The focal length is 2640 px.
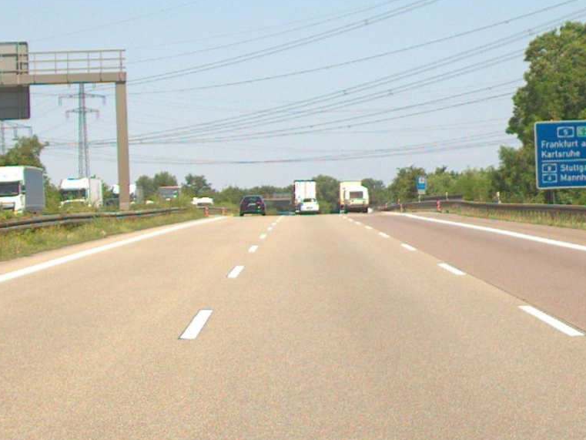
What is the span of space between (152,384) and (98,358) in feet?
10.4

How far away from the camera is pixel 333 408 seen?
1795 centimetres

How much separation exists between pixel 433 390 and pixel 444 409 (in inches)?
62.3

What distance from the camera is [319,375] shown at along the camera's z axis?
68.4 ft

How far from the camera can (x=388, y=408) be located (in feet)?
58.2

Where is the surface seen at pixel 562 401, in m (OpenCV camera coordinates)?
(1.87, 1.25, 18.33)

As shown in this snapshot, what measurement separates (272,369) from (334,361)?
1.08 meters

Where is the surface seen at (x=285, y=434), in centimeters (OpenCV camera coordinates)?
(-5, 129, 1605)

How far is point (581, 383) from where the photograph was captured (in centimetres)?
1978

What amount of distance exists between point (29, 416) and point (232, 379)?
11.3 ft

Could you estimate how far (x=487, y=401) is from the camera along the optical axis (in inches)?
714

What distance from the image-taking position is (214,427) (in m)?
16.4

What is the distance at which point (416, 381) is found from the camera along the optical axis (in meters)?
20.2

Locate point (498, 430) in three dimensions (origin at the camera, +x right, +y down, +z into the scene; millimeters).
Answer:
(1256, 1278, 16130)

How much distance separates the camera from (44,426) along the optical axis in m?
16.6

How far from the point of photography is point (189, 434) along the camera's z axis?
1598cm

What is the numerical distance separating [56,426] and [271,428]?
135 cm

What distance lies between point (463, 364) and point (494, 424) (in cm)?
521
